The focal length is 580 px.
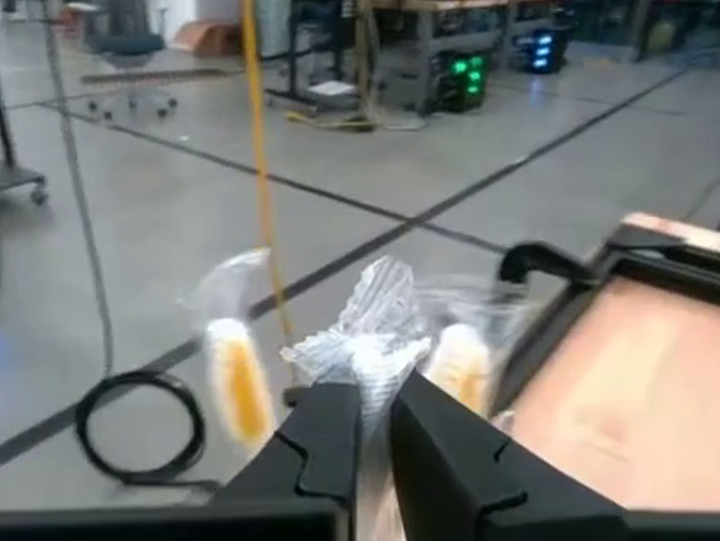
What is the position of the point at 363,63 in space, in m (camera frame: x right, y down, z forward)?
(0.018, -1.560, 4.394)

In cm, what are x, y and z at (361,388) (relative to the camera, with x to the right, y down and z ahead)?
(0.0, 2.0, 9.5)

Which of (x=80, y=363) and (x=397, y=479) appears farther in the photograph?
(x=80, y=363)

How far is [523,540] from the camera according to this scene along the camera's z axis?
0.164 feet

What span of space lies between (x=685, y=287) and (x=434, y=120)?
396.2 centimetres

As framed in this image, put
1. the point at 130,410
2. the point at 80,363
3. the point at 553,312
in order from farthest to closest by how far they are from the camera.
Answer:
the point at 80,363
the point at 130,410
the point at 553,312

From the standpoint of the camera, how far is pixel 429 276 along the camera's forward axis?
7.497 ft

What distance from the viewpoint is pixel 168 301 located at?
201.2 cm

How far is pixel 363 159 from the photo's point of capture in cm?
346.1

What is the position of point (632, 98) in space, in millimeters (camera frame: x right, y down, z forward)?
(2324, -1471, 5129)

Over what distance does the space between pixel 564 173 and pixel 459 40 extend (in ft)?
5.695

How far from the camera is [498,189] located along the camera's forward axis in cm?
316.3

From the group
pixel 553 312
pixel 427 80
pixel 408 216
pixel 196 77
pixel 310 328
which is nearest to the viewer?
pixel 553 312

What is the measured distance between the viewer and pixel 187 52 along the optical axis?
5408 millimetres

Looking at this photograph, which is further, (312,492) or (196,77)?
(196,77)

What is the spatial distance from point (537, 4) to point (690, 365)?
5957 mm

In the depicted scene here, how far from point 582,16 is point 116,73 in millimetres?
4455

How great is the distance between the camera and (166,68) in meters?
5.038

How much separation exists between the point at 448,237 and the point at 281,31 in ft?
9.811

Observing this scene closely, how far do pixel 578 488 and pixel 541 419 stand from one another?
312mm

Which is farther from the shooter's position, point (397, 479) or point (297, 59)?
point (297, 59)

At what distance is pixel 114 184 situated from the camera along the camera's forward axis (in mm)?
2939

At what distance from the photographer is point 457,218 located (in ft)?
9.161
